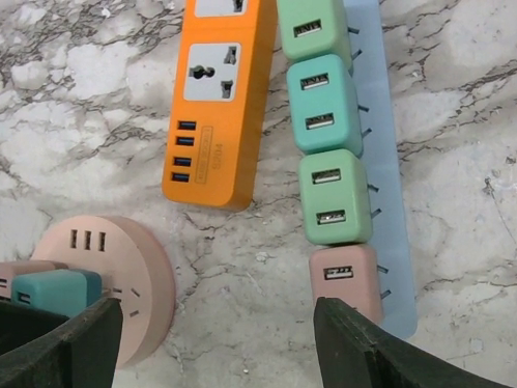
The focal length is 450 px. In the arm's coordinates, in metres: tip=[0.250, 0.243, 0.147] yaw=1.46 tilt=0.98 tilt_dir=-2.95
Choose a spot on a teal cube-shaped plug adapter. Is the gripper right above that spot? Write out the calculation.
Teal cube-shaped plug adapter: at (325, 123)
Where the gripper would land: (317, 289)
Error right in the picture ≈ 0.023 m
Error up in the picture ≈ 0.076 m
Picture right, in the arm's axes = (cos(yaw), sin(yaw)) = (cos(1.46), sin(1.46)) = (0.111, 0.994)
Picture up, in the arm's axes = (-sin(yaw), cos(yaw)) = (-0.994, 0.111)
Move = error right × picture right + error up × picture up = 0.023 × (0.111, 0.994) + 0.076 × (-0.994, 0.111) = (-0.073, 0.031) m
Goal = tip + move = (0.250, 0.243) + (-0.073, 0.031) = (0.177, 0.274) m
Length of the move = √((-0.073)² + 0.031²) = 0.079 m
Lined up (within 0.02 m)? 0.079 ≥ 0.02, so no
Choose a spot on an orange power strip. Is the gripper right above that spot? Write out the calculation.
Orange power strip: at (228, 31)
Where the gripper would land: (317, 289)
Error right in the picture ≈ -0.041 m
Error up in the picture ≈ 0.150 m
Picture right, in the arm's axes = (cos(yaw), sin(yaw)) = (cos(1.46), sin(1.46)) = (0.111, 0.994)
Picture up, in the arm's axes = (-sin(yaw), cos(yaw)) = (-0.994, 0.111)
Move = error right × picture right + error up × picture up = -0.041 × (0.111, 0.994) + 0.150 × (-0.994, 0.111) = (-0.154, -0.024) m
Goal = tip + move = (0.250, 0.243) + (-0.154, -0.024) = (0.096, 0.219) m
Length of the move = √((-0.154)² + (-0.024)²) = 0.156 m
Lined up (within 0.02 m)? 0.156 ≥ 0.02, so no
